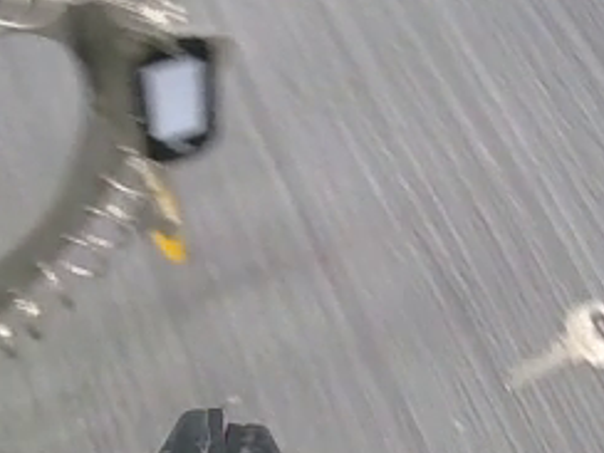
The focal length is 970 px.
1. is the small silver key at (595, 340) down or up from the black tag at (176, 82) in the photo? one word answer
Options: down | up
down
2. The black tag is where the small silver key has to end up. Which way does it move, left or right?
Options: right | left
left
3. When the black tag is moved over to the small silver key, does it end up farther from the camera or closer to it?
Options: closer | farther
farther
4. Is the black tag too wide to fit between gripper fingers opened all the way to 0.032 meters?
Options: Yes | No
No
